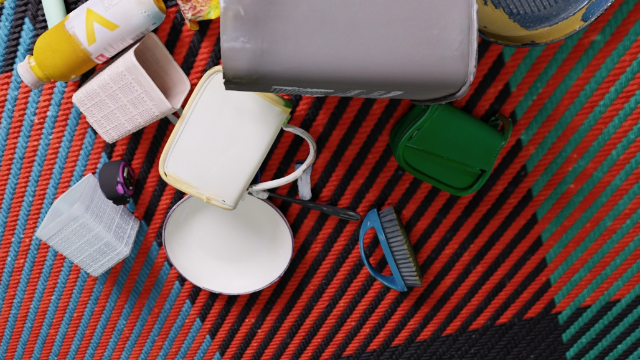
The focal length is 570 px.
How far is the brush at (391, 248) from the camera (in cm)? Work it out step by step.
Opposite edges: (372, 209), (402, 291)
Actual size across the line of sight ≈ 12.6 cm
Size in the image = √((402 - 372)² + (291 - 209)²) = 87 px
Distance = focal length · actual size / size in the image = 570 · 12.6 / 87 = 82.6 cm
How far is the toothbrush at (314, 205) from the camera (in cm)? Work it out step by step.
Opposite edges: (267, 195), (360, 217)
Actual size across the line of sight ≈ 13.2 cm
Size in the image = √((360 - 267)² + (217 - 195)²) = 96 px
Distance = focal length · actual size / size in the image = 570 · 13.2 / 96 = 78.4 cm
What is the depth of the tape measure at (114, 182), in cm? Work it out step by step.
Opposite edges: (117, 159), (117, 205)
Actual size across the line of sight ≈ 6.4 cm
Size in the image = 205 - 159 = 46 px
Distance = focal length · actual size / size in the image = 570 · 6.4 / 46 = 79.3 cm
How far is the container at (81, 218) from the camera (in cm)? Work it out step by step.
Opposite edges: (58, 197), (121, 260)
Actual size across the line of sight ≈ 12.9 cm
Size in the image = √((121 - 58)² + (260 - 197)²) = 89 px
Distance = focal length · actual size / size in the image = 570 · 12.9 / 89 = 82.6 cm
